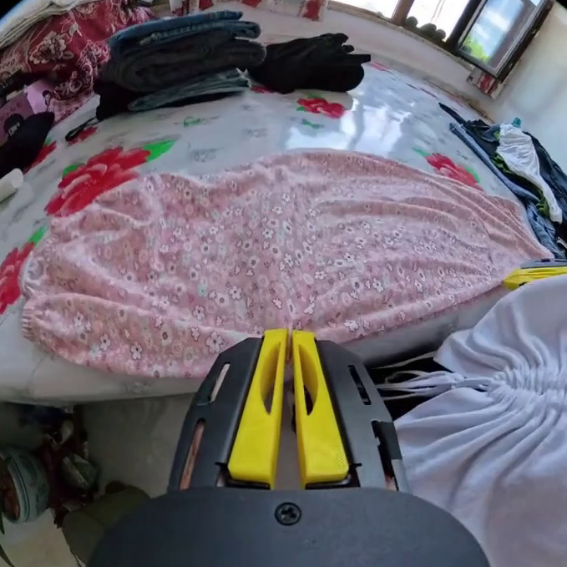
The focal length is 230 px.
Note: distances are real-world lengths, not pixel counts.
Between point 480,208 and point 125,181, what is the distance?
71.1cm

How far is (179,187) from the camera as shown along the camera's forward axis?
0.926 ft

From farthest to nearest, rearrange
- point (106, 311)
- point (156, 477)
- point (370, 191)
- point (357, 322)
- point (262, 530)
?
point (156, 477)
point (370, 191)
point (357, 322)
point (106, 311)
point (262, 530)

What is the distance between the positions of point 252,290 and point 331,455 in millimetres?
202

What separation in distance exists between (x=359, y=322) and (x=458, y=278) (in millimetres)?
198

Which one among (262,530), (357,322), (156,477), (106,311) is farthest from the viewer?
(156,477)

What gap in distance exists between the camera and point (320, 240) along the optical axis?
29.4 centimetres

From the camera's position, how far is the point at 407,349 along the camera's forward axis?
270mm

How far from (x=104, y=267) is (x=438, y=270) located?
0.422m

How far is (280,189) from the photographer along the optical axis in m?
0.334

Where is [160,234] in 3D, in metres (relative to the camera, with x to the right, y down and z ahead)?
(-0.142, -0.062, 0.256)

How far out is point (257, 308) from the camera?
0.238 m

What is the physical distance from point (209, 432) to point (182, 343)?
149 mm

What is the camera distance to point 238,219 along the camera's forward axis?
295 millimetres

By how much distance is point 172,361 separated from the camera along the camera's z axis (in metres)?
0.194

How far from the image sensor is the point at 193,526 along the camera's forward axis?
0.105ft

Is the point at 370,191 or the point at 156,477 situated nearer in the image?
the point at 370,191

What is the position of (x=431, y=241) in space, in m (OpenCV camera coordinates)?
(0.229, -0.074, 0.328)

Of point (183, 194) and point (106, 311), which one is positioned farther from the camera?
point (183, 194)

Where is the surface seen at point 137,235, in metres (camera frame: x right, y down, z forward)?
(-0.157, -0.058, 0.229)

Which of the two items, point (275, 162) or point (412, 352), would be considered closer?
point (412, 352)

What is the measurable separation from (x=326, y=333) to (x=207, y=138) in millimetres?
423

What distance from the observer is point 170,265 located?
0.802 feet
